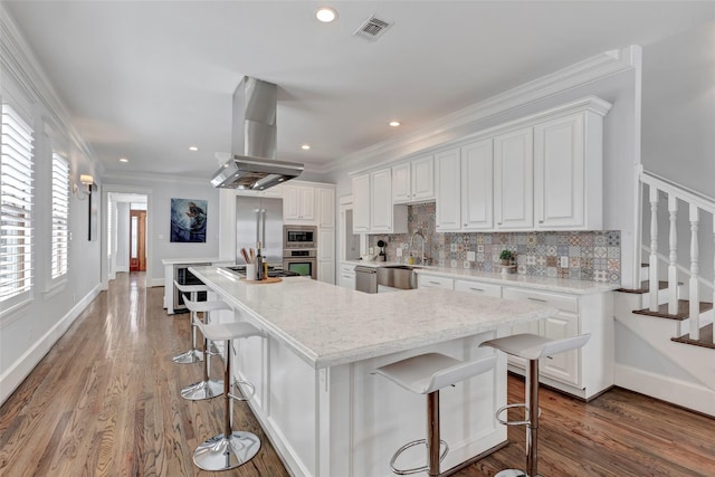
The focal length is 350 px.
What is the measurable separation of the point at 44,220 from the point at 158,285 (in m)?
5.37

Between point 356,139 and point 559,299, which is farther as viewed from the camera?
point 356,139

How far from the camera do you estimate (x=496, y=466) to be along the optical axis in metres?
1.88

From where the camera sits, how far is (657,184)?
2.62 metres

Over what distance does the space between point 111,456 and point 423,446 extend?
5.72 feet

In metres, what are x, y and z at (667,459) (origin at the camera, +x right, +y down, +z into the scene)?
(1.70, 1.21, 1.93)

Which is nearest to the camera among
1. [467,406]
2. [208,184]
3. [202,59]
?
[467,406]

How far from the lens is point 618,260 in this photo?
9.25 feet

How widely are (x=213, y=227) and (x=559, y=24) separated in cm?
833

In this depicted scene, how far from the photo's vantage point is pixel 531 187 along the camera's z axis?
3.12 metres

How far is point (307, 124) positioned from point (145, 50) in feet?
6.62

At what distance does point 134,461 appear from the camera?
1.93 meters

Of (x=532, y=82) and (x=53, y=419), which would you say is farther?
(x=532, y=82)

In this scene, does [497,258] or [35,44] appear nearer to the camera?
[35,44]

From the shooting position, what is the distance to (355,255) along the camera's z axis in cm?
609

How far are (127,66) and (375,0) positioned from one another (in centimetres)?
220

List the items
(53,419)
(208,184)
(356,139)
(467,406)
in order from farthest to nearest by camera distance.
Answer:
(208,184) > (356,139) > (53,419) > (467,406)

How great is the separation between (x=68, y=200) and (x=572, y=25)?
226 inches

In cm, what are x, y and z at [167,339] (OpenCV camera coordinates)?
(-231, 122, 426)

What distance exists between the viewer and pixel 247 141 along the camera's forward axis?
3154mm

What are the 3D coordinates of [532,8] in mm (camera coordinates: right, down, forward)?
(1105, -1454, 2219)

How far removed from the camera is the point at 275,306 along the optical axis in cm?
182

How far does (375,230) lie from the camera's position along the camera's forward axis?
16.5ft
